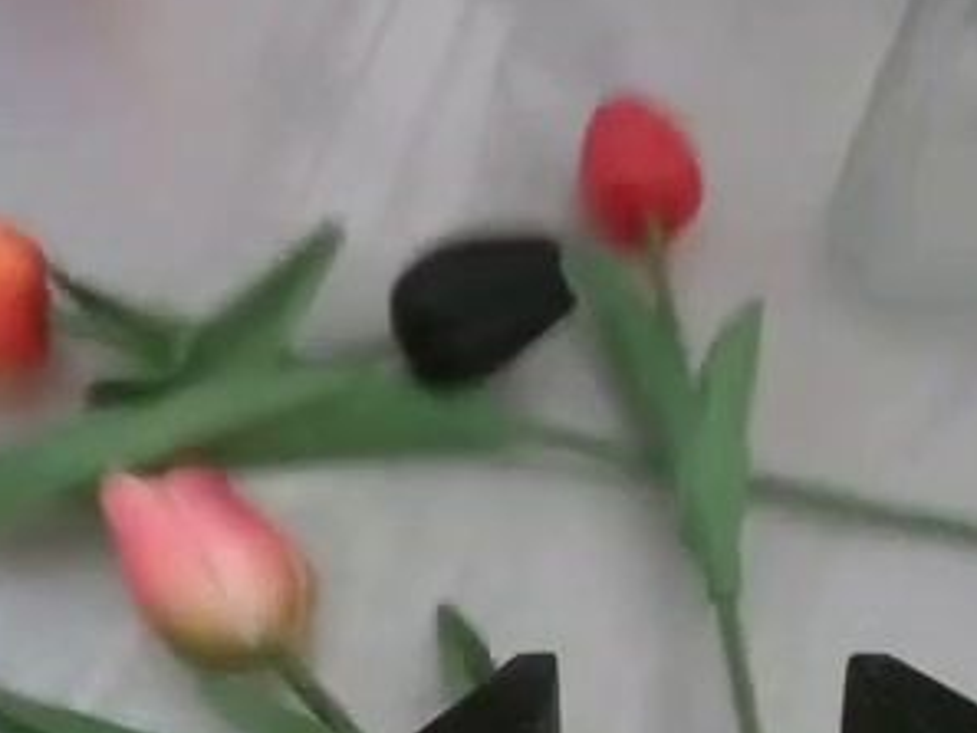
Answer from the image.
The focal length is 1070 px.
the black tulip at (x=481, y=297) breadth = 0.042m
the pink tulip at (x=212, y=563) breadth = 0.030m
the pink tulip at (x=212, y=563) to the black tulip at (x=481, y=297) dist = 0.088m
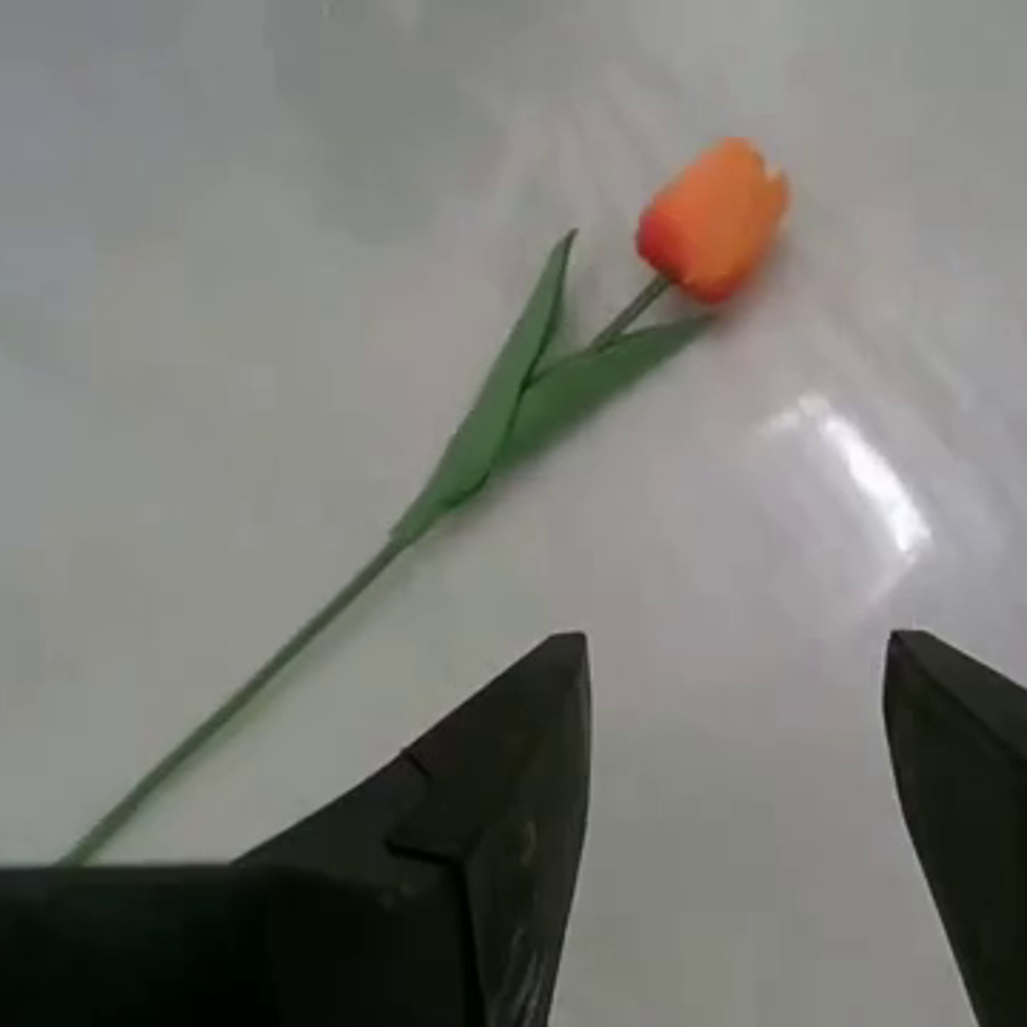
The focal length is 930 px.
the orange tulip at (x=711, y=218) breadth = 0.040m
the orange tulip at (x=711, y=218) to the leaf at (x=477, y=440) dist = 0.092m
